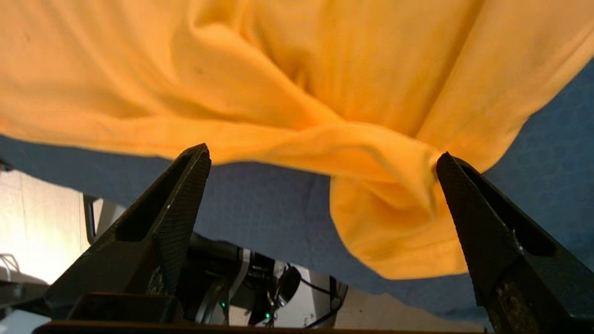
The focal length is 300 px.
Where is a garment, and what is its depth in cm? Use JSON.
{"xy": [339, 88], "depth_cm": 14.0}
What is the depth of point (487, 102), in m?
0.127
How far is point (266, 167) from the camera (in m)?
0.169
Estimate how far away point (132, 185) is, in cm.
19.1
